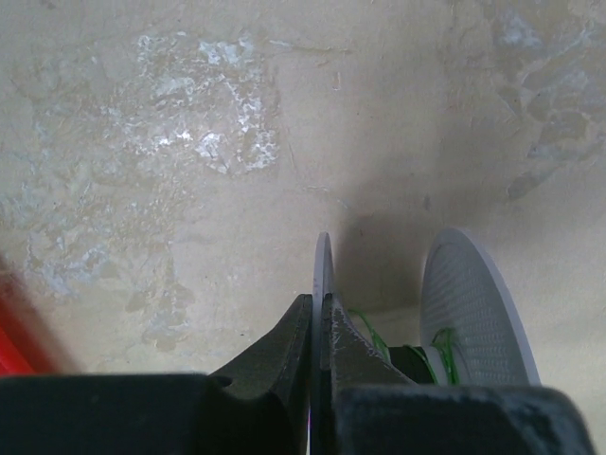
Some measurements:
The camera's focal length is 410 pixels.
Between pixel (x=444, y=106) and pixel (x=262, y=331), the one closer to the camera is pixel (x=444, y=106).
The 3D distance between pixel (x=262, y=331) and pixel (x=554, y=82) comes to 0.247 m.
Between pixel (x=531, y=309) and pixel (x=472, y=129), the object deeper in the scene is pixel (x=531, y=309).
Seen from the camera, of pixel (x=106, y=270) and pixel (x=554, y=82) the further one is pixel (x=106, y=270).
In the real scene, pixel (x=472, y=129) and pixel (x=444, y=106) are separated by 0.022 m, point to point.
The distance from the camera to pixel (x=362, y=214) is 0.260 m.
